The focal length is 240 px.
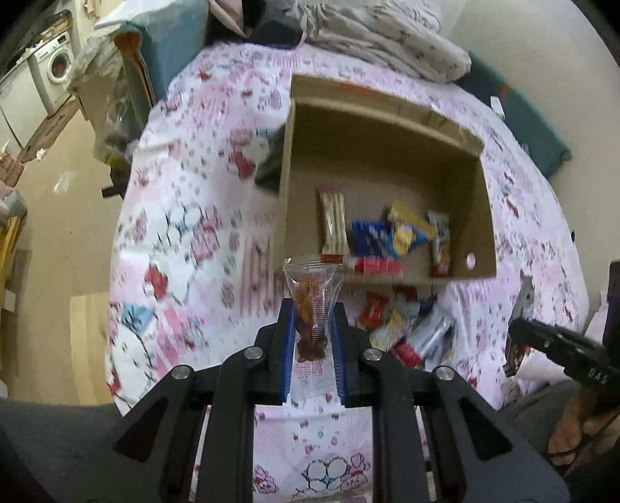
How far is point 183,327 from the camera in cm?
22.7

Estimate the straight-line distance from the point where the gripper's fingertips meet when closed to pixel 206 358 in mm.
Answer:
169

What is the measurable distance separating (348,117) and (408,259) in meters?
0.207

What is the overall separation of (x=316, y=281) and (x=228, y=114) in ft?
1.368

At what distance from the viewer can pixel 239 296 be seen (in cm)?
25.9

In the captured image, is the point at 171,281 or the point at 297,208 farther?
the point at 297,208

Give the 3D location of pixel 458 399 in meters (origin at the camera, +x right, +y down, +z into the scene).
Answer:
(0.043, 0.045, 0.050)

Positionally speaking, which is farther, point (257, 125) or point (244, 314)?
point (257, 125)

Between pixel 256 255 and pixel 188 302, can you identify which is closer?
pixel 188 302

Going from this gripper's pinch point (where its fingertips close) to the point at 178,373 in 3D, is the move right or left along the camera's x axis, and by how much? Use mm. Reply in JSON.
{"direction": "left", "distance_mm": 44}

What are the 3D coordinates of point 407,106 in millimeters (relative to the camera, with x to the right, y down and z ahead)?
(186, -276, 378)

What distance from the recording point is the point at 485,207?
267 mm

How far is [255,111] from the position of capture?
1.325 feet

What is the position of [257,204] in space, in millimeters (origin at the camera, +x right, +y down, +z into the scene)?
(-74, -59, 318)

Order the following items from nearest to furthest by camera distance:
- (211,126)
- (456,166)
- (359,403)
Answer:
(359,403)
(456,166)
(211,126)

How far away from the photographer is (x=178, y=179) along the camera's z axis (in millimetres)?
309

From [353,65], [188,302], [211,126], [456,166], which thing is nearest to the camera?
[188,302]

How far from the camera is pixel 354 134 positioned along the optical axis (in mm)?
272

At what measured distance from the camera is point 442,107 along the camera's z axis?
1.988 ft

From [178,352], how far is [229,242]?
0.488 feet

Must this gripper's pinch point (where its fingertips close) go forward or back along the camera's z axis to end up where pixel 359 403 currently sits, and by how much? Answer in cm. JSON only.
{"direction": "back", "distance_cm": 6.6}

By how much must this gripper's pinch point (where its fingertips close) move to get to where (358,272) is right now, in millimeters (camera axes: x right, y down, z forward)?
(44, -12, 87)

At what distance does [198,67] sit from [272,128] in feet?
1.181

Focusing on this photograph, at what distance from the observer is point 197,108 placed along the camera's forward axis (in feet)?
1.261

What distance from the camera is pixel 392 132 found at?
0.259 metres

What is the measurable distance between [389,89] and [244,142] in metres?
0.502

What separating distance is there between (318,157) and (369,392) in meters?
0.313
